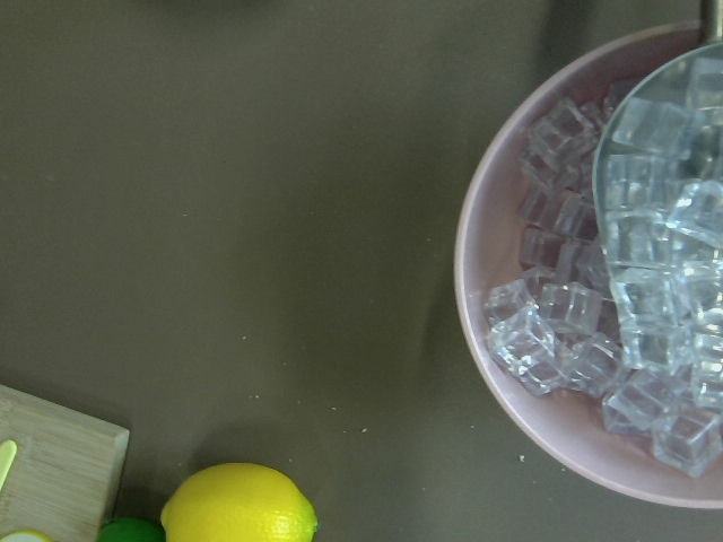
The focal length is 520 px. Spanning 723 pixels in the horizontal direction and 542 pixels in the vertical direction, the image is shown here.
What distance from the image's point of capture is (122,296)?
1.171 ft

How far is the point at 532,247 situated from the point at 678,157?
0.089 m

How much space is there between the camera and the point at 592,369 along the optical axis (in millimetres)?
261

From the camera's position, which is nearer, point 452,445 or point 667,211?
point 667,211

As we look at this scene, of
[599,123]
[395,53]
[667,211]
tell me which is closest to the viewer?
[667,211]

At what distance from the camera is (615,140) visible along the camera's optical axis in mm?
226

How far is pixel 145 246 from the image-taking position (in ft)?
1.155

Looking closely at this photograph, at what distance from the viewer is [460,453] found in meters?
0.332

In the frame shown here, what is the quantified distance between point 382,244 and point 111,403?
22.0 cm

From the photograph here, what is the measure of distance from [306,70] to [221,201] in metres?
0.100

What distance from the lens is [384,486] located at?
34.0 centimetres

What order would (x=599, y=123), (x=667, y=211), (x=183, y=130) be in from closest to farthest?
(x=667, y=211) → (x=599, y=123) → (x=183, y=130)

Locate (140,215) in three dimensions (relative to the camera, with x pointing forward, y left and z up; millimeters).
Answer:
(351, 149, 36)

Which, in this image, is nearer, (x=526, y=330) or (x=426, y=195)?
(x=526, y=330)

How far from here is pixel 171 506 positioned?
31.0 centimetres

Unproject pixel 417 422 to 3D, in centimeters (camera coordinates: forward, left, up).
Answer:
(33.4, -3.5, -9.8)

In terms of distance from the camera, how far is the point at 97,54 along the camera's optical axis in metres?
0.348

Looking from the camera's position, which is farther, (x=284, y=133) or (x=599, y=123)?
(x=284, y=133)

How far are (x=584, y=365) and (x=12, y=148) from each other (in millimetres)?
391

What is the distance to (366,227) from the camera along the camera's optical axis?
331 millimetres

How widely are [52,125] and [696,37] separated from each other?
37.7 cm

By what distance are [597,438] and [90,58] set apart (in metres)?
0.385

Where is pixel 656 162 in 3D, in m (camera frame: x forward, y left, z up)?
(0.222, -0.125, 0.046)
